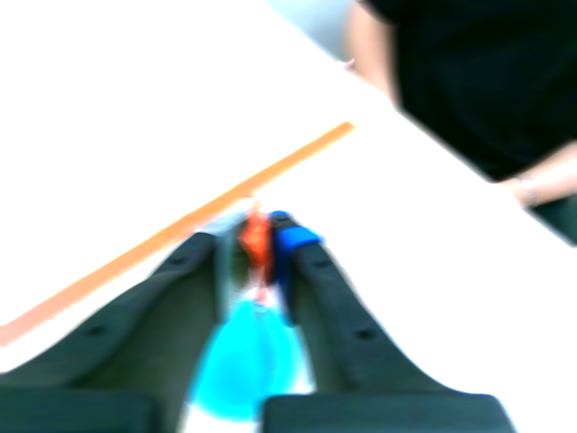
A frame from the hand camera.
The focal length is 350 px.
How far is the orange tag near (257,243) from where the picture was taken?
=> about 11.2 cm
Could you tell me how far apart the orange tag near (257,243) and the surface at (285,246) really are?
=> about 1.5 cm
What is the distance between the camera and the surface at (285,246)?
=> about 10.0 cm
